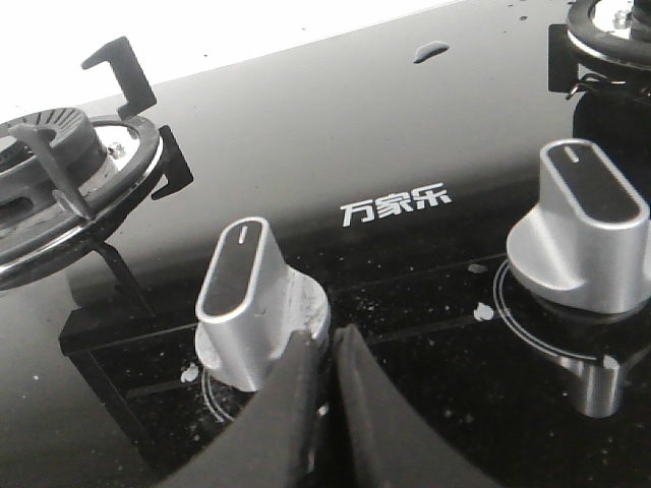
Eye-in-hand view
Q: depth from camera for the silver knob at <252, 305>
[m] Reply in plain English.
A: It's 0.131 m away.
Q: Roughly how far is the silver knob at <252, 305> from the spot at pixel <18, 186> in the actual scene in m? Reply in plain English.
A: The distance is about 0.197 m.
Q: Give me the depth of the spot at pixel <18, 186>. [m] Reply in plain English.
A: About 0.264 m.
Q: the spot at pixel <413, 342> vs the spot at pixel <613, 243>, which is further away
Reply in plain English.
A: I think the spot at pixel <413, 342>.
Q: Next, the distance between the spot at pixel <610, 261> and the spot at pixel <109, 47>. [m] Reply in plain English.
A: Estimated: 0.345 m.
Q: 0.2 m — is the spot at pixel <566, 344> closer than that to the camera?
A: Yep
